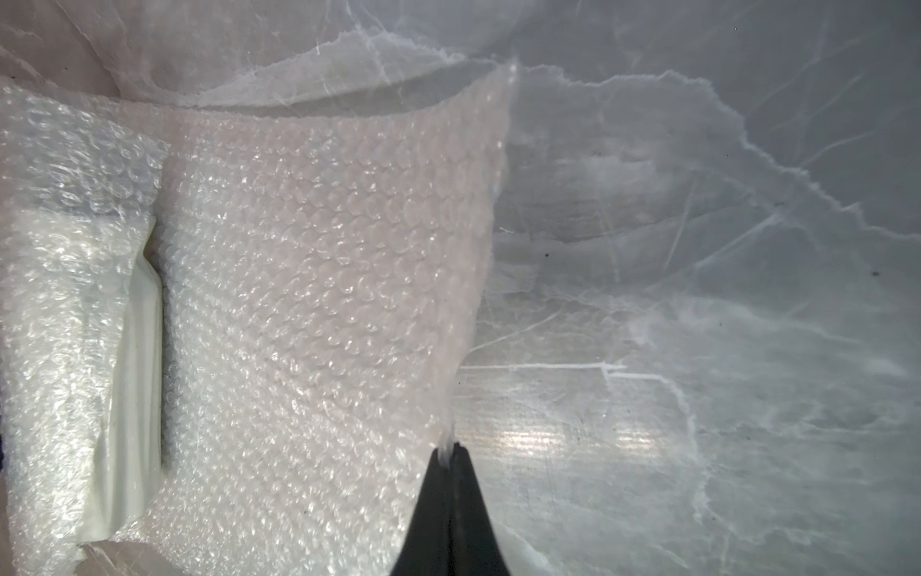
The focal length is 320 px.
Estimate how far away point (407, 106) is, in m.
0.15
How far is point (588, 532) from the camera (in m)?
0.15
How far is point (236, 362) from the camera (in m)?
0.18
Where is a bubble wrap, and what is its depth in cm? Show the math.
Position in the image: (78, 169)
Endpoints: (82, 112), (82, 514)
Size in pixels = 514 - 112 = 402 px
Actual size ~ 22.6 cm
Distance = focal length * actual size / size in pixels = 320 * 22.6 / 402 = 18.0 cm
